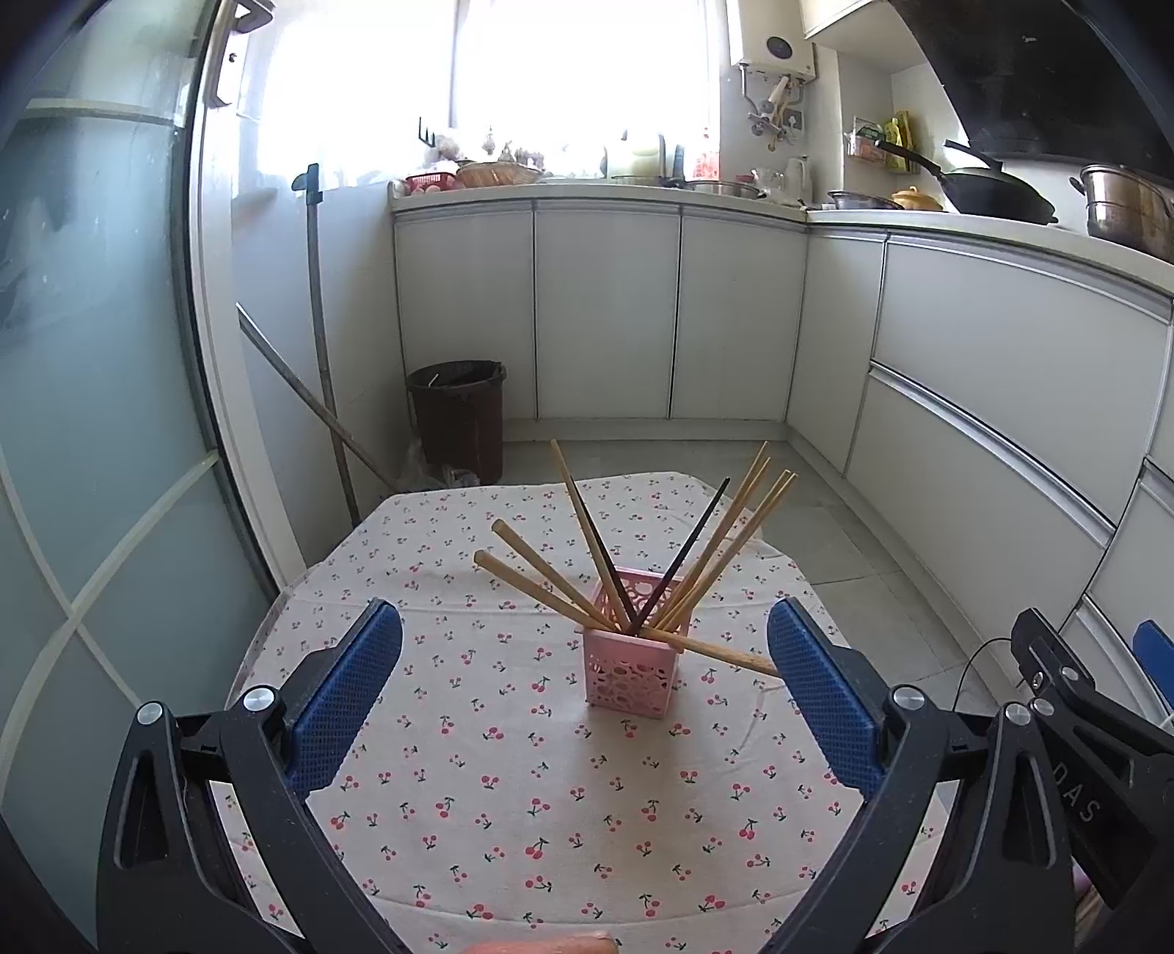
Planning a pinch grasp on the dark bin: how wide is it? 21.5 cm
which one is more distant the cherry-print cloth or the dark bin The dark bin
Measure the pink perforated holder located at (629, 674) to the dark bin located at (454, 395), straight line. 84.7 cm
